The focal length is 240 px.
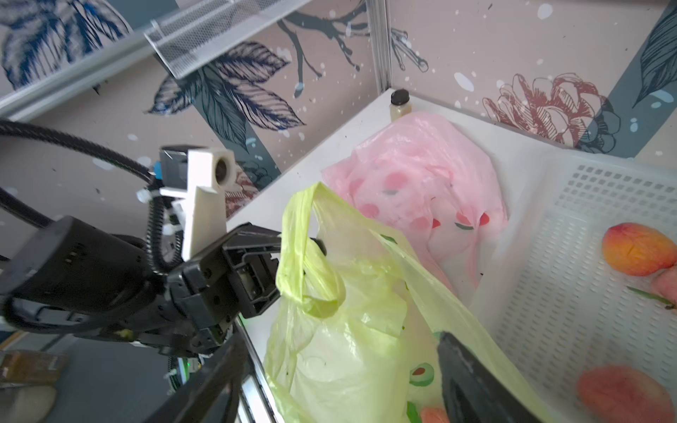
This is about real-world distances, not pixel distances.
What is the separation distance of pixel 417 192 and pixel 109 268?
0.497 meters

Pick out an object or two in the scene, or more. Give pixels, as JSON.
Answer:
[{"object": "peach", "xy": [434, 415]}]

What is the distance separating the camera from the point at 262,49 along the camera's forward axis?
0.555 m

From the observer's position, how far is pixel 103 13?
385mm

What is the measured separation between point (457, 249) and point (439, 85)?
18.87 inches

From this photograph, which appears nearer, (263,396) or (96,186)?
(263,396)

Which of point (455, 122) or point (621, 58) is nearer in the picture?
point (621, 58)

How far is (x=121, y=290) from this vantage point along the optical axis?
0.193 metres

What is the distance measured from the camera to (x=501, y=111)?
0.601m

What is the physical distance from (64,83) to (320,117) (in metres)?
0.536

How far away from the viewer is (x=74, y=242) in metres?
0.168

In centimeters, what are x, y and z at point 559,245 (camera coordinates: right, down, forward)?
(36.8, 5.7, 39.8)

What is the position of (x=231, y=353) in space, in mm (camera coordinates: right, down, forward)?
(-38, 48, 84)

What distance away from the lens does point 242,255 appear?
0.647 feet

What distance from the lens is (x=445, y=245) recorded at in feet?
1.471

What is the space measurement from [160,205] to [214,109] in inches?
17.40

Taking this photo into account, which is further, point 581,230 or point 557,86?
point 557,86

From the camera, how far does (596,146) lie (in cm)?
49.0
